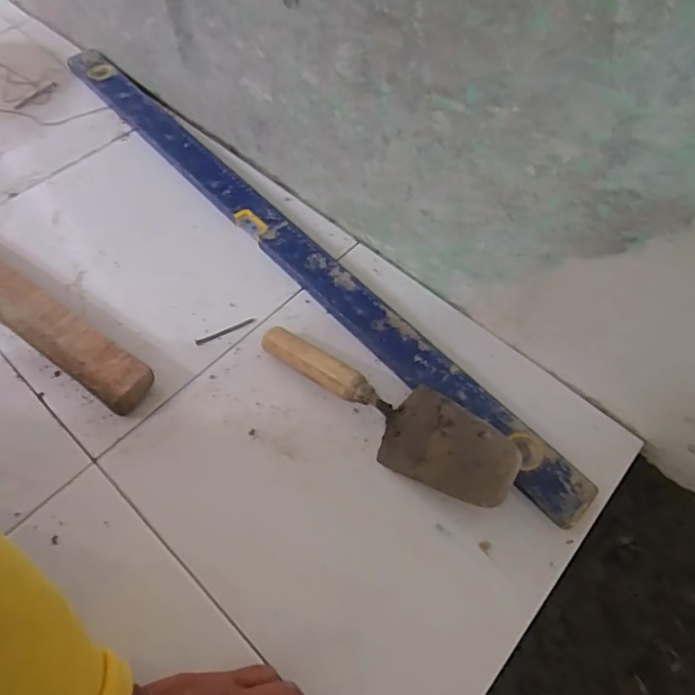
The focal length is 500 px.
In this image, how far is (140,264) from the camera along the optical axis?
0.64 meters

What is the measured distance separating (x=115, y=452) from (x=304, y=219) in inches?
14.67

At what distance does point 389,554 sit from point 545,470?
0.17 m

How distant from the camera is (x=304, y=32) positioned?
0.49 m

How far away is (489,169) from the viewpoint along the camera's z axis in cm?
44.1

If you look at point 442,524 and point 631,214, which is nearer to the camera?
point 631,214

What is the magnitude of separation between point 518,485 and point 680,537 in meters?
0.19

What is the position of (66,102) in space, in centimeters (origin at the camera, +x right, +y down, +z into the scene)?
(-44.6, -38.9, 79.4)

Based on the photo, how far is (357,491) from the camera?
0.49m

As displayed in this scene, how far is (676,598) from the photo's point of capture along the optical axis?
0.48 m

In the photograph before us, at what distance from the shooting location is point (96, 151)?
74.9cm

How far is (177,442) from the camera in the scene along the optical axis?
513mm

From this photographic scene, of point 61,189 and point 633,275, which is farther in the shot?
point 61,189

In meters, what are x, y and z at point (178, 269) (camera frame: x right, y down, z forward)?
(-0.215, -0.099, 0.635)

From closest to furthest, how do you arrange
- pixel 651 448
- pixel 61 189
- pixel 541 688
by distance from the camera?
1. pixel 541 688
2. pixel 651 448
3. pixel 61 189

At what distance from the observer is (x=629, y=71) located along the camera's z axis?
1.042ft

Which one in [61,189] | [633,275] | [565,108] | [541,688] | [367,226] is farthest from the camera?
[61,189]

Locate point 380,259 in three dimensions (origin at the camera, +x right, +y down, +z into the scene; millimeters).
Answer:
(42, -113, 644)

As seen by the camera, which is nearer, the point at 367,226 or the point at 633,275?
the point at 633,275

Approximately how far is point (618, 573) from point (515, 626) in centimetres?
14.8

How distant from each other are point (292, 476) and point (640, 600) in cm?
36.2

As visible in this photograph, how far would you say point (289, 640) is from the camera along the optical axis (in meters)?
0.43

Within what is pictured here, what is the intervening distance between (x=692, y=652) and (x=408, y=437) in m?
0.32
